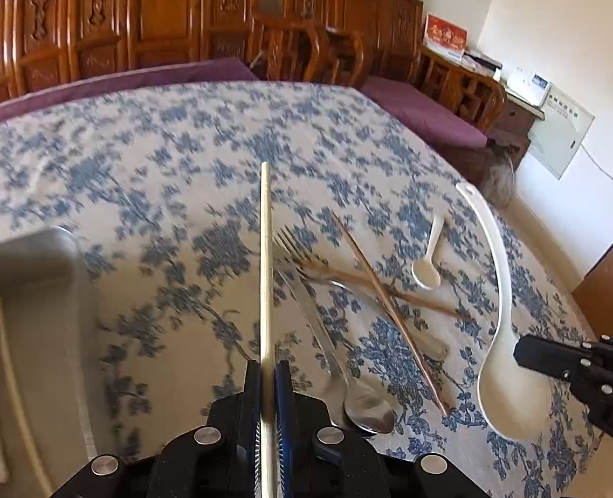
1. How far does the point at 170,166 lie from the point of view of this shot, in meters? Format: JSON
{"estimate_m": 0.357}
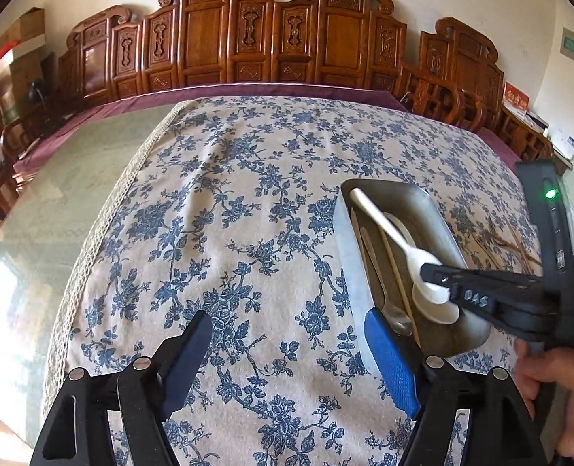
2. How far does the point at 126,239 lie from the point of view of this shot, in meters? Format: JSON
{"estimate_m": 0.266}
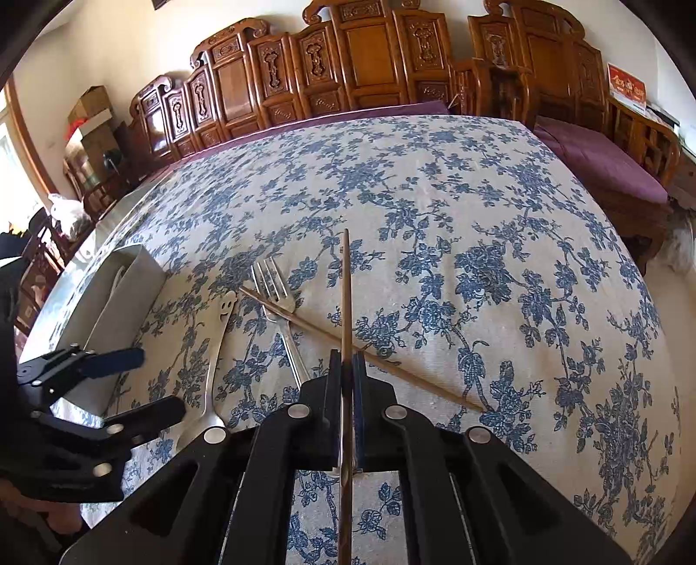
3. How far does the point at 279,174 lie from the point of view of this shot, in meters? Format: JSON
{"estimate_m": 0.383}
